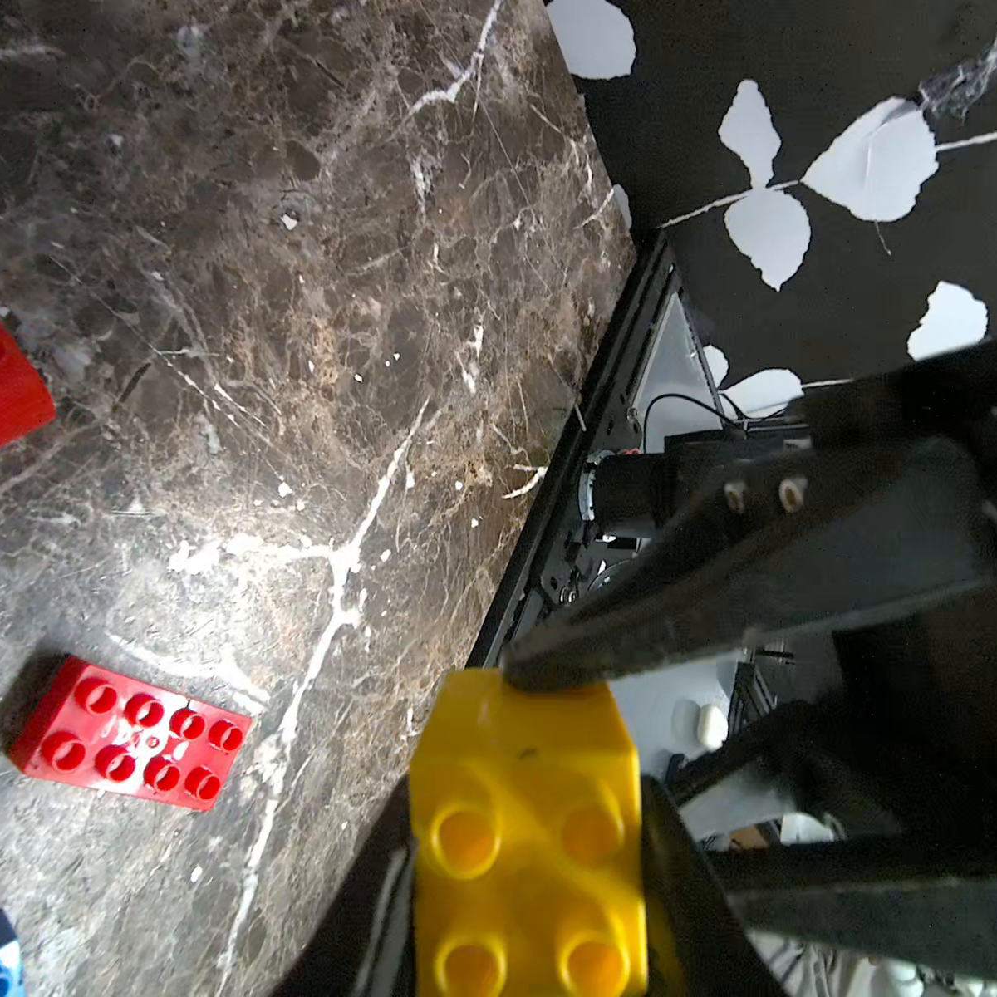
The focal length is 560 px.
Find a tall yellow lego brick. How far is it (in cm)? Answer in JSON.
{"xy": [527, 770], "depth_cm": 7.4}
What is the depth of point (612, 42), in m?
0.508
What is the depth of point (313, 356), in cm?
26.8
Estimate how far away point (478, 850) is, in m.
0.071
